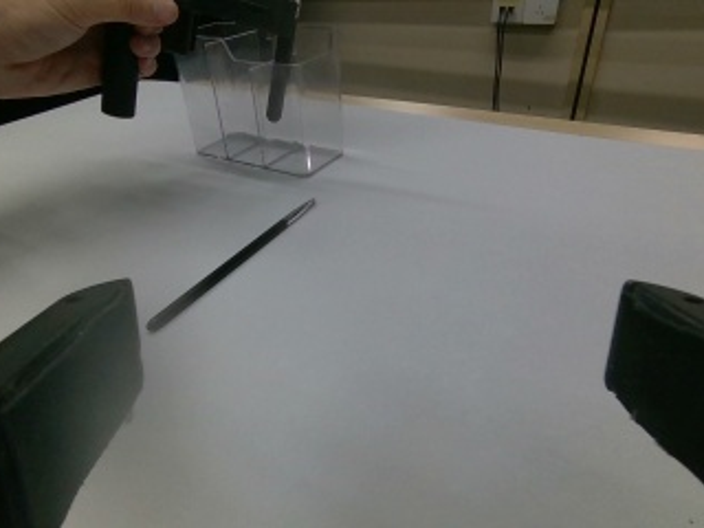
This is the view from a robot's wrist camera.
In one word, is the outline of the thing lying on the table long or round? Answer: Long
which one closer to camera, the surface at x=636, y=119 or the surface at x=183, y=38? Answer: surface at x=183, y=38
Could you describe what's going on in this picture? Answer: A pale tabletop is seen from between two dark gripper fingers, with a slim, dark metallic utensil lying on it. Farther back, a hand holds a black device near a see-through container. Behind the table is a beige wall with a socket and dark cables.
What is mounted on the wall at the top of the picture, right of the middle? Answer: It's a white wall socket with dark cables hanging from it.
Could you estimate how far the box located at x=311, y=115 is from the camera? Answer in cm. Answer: 35.2
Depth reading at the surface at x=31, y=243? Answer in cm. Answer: 30.8
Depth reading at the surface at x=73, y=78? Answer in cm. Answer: 30.9
